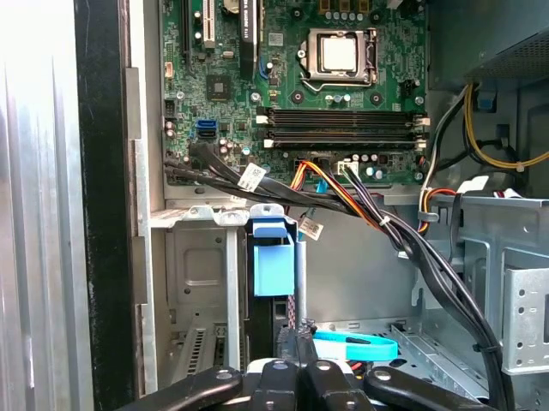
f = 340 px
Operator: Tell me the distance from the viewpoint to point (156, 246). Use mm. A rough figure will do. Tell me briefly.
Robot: Estimated at 278 mm.
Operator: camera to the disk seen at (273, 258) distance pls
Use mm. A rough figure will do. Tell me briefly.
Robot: It's roughly 174 mm from the lens.
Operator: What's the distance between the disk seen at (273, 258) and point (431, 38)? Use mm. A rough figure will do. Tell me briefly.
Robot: 292 mm or so.
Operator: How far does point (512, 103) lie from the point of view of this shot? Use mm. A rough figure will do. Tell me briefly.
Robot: About 346 mm from the camera.
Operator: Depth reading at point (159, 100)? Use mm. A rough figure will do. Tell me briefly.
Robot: Its depth is about 291 mm.
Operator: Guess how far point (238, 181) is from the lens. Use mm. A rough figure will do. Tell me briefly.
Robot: It's about 246 mm away.
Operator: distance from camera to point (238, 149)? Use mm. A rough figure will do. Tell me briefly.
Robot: Estimated at 303 mm.
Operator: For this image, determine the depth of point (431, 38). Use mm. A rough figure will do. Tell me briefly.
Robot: Approximately 329 mm.
